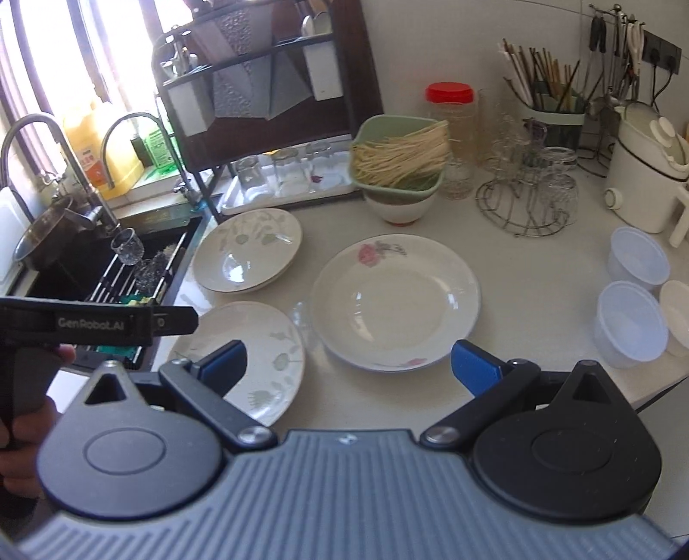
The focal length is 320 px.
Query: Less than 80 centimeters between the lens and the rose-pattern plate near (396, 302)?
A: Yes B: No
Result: A
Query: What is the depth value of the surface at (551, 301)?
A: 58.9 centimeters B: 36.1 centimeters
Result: B
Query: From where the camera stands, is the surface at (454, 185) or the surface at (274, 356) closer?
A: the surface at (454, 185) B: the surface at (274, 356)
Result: B
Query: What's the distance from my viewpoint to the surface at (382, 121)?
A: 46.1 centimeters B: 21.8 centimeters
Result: A
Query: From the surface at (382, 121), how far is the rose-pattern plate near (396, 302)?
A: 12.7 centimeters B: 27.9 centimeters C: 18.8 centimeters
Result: B
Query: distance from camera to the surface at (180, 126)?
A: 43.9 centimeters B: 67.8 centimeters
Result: A
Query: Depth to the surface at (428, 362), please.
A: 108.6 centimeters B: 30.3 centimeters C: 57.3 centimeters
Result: B
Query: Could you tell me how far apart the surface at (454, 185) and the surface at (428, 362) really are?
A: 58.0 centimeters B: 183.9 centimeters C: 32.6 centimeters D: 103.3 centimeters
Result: C
